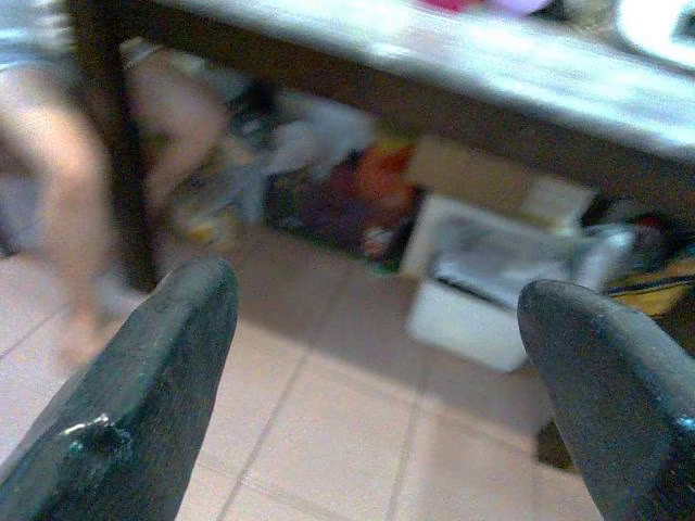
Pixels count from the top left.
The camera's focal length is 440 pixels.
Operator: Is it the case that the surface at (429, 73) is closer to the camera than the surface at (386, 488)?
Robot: Yes.
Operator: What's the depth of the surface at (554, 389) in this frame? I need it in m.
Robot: Roughly 0.089 m.
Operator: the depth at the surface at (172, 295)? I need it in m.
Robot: It's 0.077 m away.
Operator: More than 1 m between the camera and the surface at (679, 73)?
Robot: No.
